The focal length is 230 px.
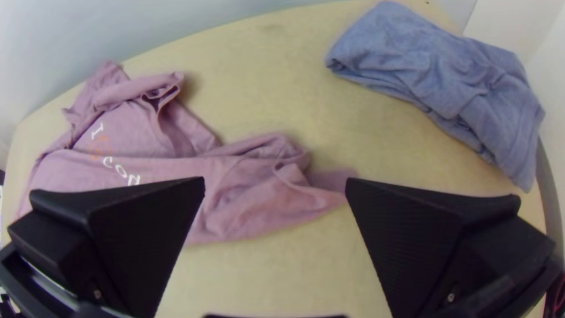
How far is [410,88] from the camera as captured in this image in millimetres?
211

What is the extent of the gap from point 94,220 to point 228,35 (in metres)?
0.335

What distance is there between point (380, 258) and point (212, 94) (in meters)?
0.259

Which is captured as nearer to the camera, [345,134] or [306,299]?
[306,299]

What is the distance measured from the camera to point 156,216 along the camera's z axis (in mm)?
68

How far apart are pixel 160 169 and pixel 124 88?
0.167 meters

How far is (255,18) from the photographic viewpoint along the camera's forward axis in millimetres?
315

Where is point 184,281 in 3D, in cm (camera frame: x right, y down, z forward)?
(-9.8, 13.0, 20.3)

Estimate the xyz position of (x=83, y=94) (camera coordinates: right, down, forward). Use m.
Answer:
(-0.398, -0.109, 0.328)

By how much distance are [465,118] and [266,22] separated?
0.980ft

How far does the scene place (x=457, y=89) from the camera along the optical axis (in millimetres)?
181

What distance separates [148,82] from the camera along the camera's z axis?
0.280m

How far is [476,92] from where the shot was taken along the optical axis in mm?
175

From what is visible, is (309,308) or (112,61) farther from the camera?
(112,61)

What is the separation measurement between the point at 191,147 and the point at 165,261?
194 millimetres

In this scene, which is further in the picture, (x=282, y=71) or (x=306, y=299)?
(x=282, y=71)

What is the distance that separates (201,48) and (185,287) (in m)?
0.320

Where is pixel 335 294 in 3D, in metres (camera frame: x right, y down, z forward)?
(0.048, 0.126, 0.185)

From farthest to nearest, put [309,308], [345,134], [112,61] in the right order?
[112,61] → [345,134] → [309,308]

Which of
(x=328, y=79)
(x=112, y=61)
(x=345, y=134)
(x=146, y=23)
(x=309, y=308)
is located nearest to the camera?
(x=309, y=308)

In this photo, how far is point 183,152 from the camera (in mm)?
242

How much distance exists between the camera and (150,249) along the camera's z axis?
6.5 centimetres

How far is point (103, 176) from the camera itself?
0.841ft
